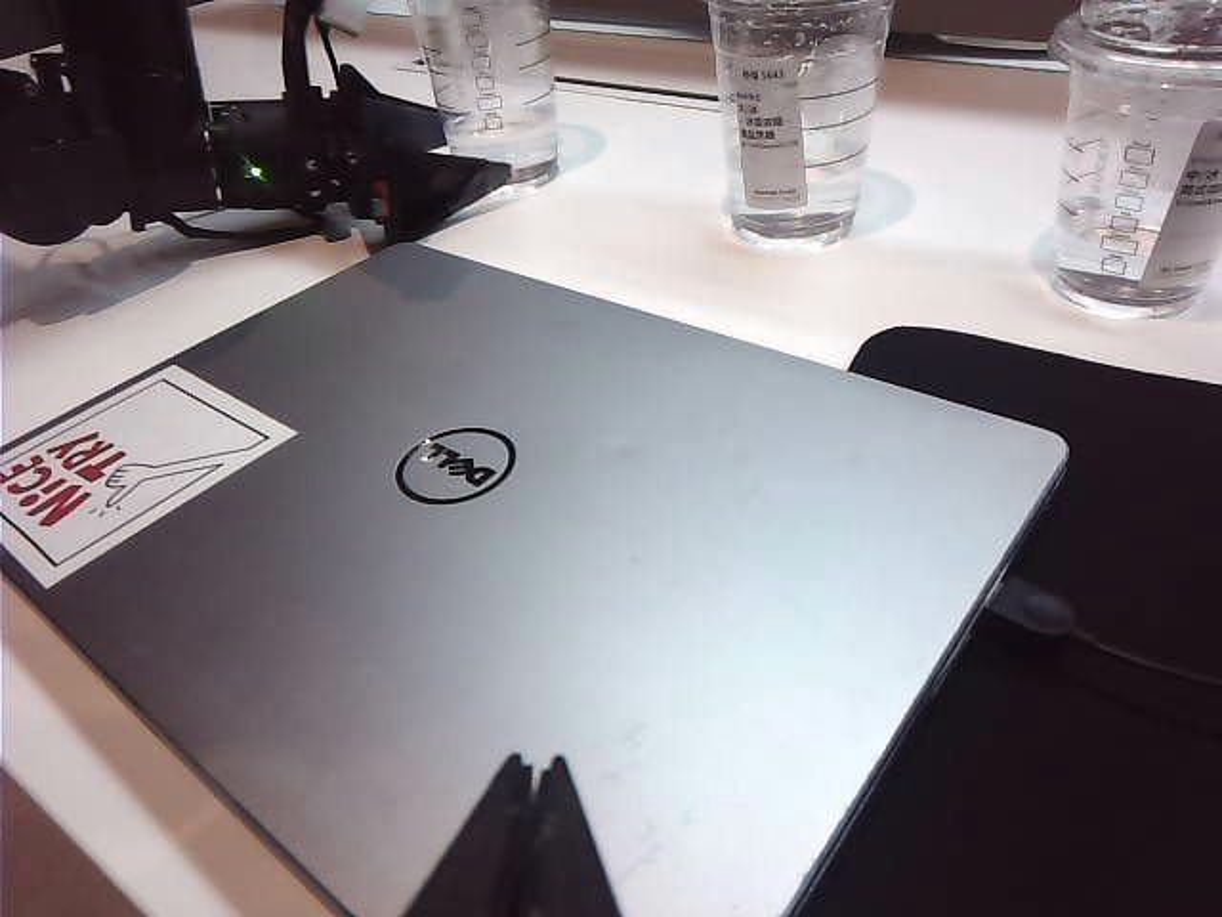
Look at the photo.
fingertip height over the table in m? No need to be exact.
0.11
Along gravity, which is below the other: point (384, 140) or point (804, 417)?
point (804, 417)
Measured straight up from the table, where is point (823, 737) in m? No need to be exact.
0.02
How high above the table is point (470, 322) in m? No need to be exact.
0.02
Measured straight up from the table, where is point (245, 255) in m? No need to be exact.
0.00
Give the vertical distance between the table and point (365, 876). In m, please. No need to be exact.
0.02
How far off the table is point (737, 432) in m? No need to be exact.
0.02
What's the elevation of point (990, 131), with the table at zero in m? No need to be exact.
0.00
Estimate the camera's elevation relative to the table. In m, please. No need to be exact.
0.19
